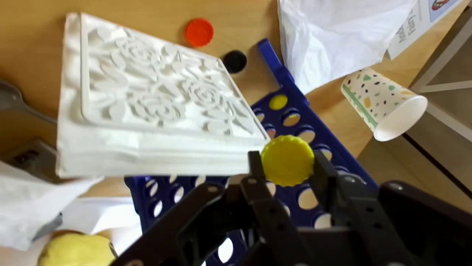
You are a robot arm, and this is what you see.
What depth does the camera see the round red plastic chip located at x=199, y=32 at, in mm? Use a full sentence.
The distance from the camera to the round red plastic chip located at x=199, y=32 is 307 millimetres.
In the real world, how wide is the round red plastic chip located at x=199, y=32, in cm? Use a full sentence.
Measured across, the round red plastic chip located at x=199, y=32 comes to 3.1 centimetres.
